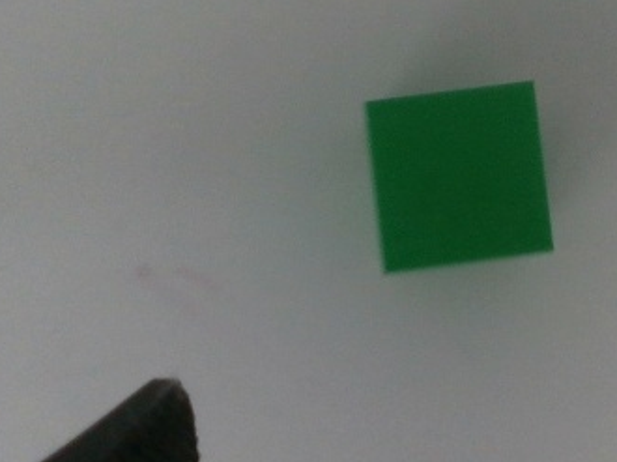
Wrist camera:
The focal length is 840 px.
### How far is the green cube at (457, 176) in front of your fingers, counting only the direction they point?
About 12.6 centimeters

